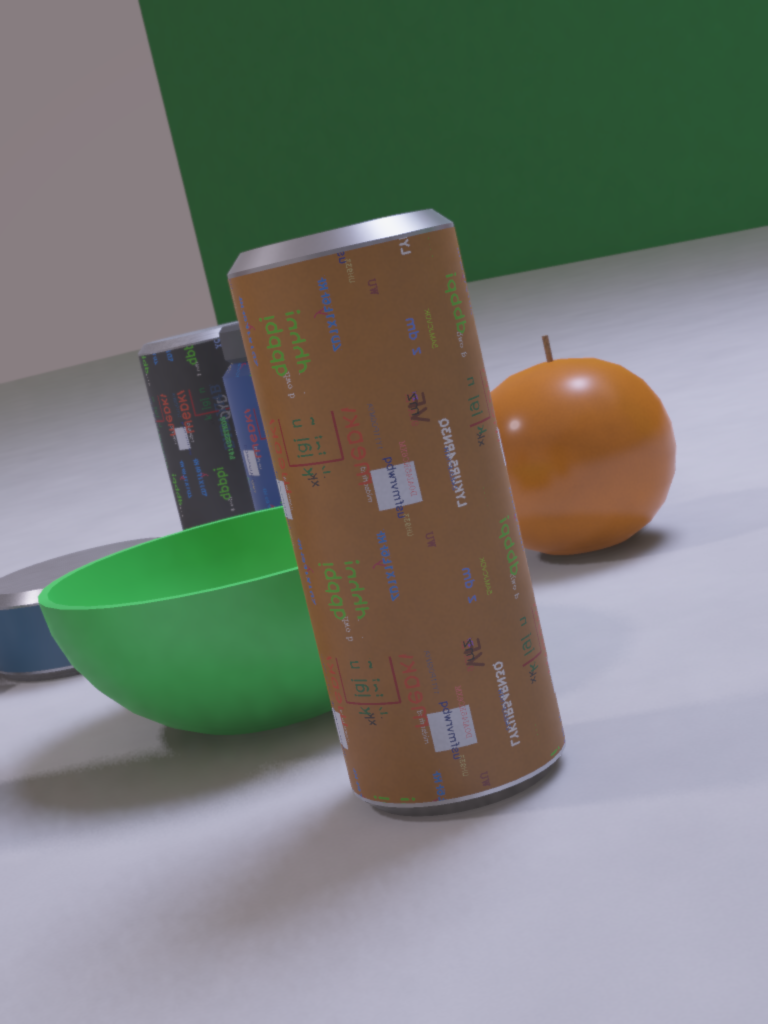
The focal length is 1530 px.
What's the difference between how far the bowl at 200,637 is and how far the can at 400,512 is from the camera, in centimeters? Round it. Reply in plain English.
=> Subtracting the depth of the can at 400,512 from that of the bowl at 200,637 gives 8 centimeters.
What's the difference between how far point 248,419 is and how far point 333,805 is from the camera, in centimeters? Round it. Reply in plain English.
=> Subtracting the depth of point 333,805 from that of point 248,419 gives 23 centimeters.
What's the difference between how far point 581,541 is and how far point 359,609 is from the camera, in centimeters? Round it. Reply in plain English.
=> Subtracting the depth of point 359,609 from that of point 581,541 gives 22 centimeters.
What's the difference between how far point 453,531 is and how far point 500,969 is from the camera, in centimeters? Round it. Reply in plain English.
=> Subtracting the depth of point 500,969 from that of point 453,531 gives 7 centimeters.
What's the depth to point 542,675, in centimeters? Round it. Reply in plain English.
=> From the viewpoint of this photo, point 542,675 is 36 centimeters away.
